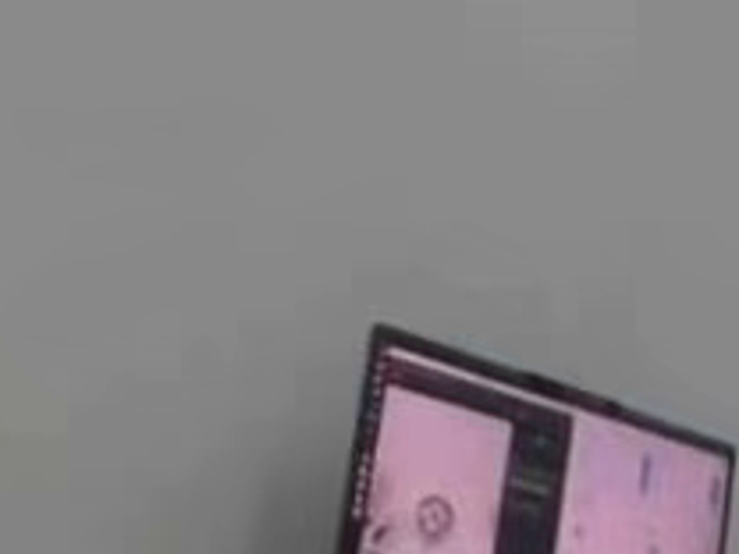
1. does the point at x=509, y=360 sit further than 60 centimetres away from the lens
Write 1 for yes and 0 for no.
1
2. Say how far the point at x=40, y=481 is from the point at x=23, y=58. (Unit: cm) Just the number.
27.3
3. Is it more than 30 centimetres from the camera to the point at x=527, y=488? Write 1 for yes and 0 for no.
1
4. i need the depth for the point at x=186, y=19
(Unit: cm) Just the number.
82.1
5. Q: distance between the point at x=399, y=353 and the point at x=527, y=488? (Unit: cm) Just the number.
14.4
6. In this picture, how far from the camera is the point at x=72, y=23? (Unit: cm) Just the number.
77.6
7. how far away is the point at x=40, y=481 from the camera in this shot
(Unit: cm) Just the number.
72.9
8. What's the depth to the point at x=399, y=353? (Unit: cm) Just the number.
78.8
